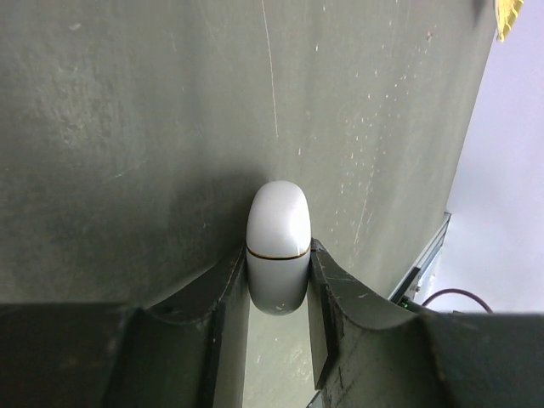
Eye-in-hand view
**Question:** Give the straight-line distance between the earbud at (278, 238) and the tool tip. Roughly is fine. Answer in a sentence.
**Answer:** The Euclidean distance from the gripper fingertips to the earbud at (278, 238) is 4 cm.

